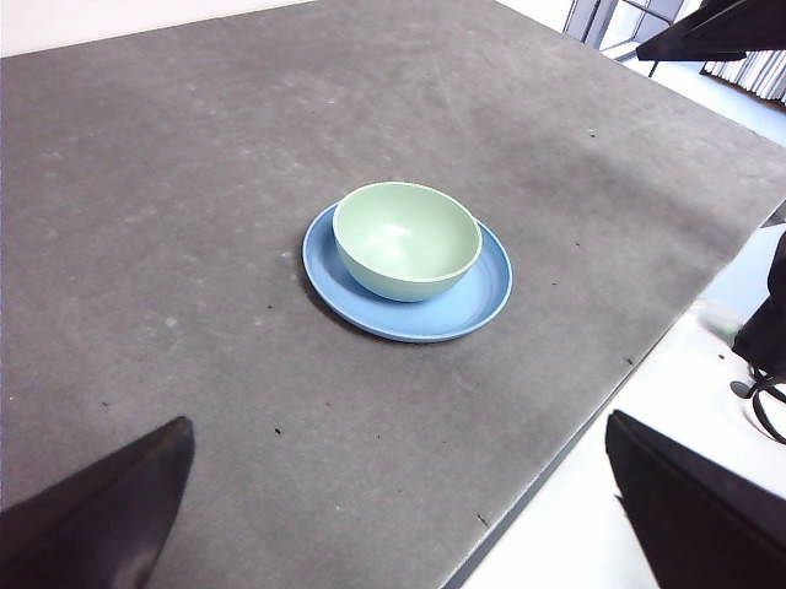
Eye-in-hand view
[INFO] lateral move to align with the green bowl at (408, 239): 0.2 in to the right.
[INFO] fingertip plane to the blue plate at (468, 306): 14.8 in.
[INFO] side shift to align with the blue plate at (468, 306): 2.4 in to the right.
[INFO] remaining stroke from the gripper tips to the green bowl at (408, 239): 17.4 in.
